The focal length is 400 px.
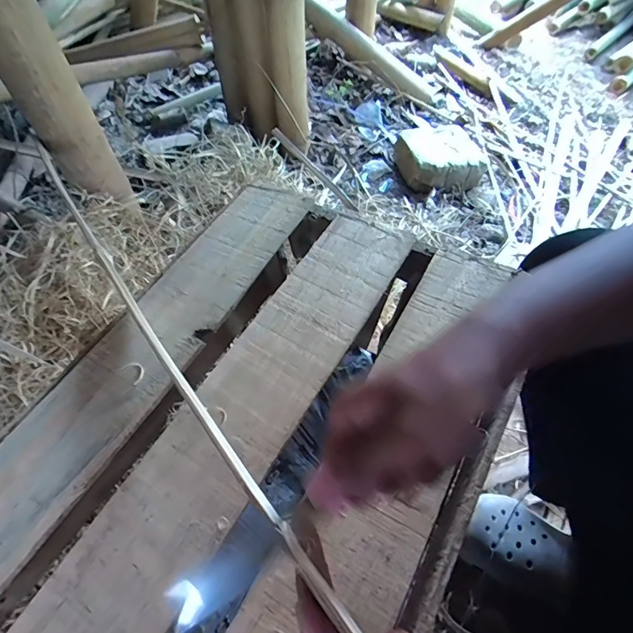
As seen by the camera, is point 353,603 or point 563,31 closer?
point 353,603

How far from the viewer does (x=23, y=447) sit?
0.33 metres

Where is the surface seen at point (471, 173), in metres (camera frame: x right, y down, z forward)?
(0.412, -0.381, 1.079)

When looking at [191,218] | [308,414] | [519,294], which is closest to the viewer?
[519,294]

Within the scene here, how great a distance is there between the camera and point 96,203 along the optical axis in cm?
78.1

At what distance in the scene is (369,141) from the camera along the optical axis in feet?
4.13

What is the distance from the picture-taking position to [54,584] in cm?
27.8

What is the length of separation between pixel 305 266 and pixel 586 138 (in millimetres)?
1349

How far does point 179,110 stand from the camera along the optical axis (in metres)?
1.23

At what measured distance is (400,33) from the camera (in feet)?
5.52

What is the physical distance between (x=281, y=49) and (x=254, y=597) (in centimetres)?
107.5

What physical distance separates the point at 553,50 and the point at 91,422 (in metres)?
2.21

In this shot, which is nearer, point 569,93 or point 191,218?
point 191,218

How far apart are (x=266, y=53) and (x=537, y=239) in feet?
2.71

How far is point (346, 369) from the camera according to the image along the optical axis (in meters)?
0.61

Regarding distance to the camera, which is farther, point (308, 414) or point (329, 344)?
point (308, 414)

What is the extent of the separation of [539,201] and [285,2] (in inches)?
31.66

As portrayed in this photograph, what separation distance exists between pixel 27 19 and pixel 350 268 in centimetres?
60.7

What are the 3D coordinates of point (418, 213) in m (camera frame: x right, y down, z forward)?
(0.265, -0.267, 1.051)

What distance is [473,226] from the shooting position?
1060 mm

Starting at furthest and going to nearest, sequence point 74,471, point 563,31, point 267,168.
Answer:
point 563,31, point 267,168, point 74,471

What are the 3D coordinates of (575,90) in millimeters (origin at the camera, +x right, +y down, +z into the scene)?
(963, -841, 1504)

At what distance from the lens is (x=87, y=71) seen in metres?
0.88
